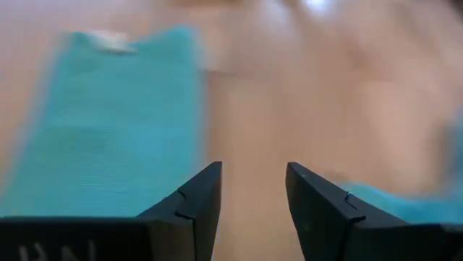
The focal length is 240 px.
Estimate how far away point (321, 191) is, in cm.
7.4
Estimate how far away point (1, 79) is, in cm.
22.6
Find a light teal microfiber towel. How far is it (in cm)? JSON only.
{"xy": [111, 152], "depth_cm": 19.0}
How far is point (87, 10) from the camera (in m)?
0.281
